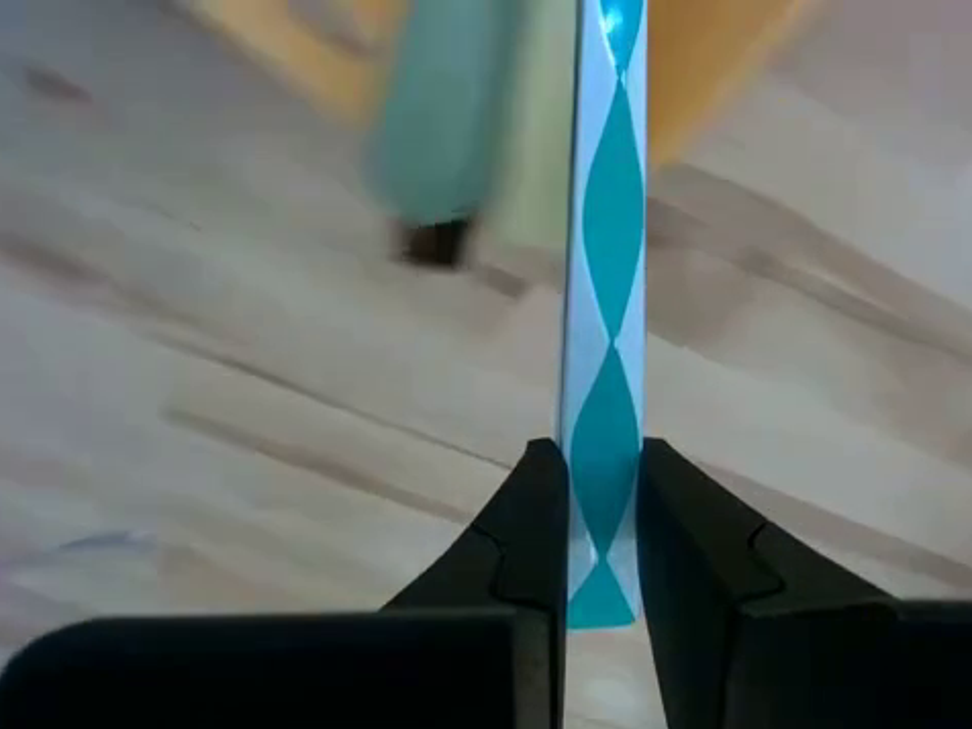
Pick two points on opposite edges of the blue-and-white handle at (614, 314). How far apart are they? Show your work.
Real span ~ 1.1 cm
Edges: (564, 313), (644, 315)
Apparent span = sqrt((644 - 564)**2 + (315 - 313)**2) = 80 px
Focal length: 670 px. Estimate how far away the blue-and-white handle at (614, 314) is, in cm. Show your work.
Distance from the camera = focal length * real span / apparent span = 670 * 1.1 / 80 = 9.2 cm
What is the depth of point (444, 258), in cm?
22.0
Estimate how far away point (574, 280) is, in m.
0.092
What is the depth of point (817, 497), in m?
0.274
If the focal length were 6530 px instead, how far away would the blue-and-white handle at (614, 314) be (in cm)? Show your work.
Distance from the camera = focal length * real span / apparent span = 6530 * 1.1 / 80 = 89.8 cm
